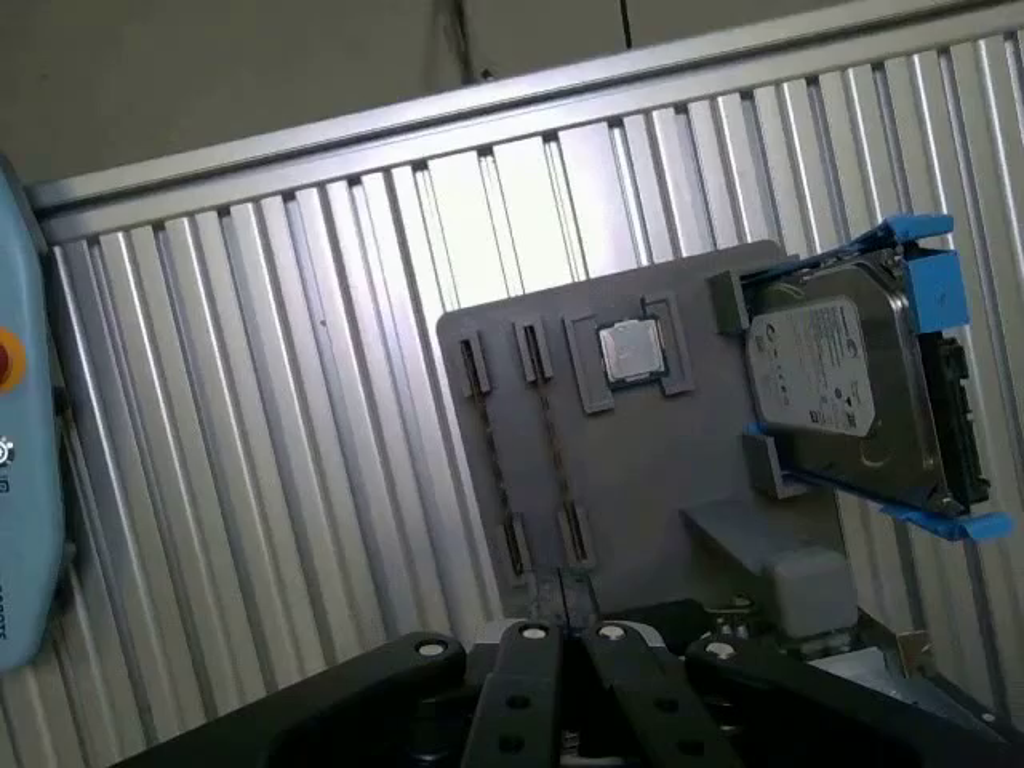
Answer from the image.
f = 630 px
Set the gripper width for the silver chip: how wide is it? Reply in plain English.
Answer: About 3 cm, judging by the image.
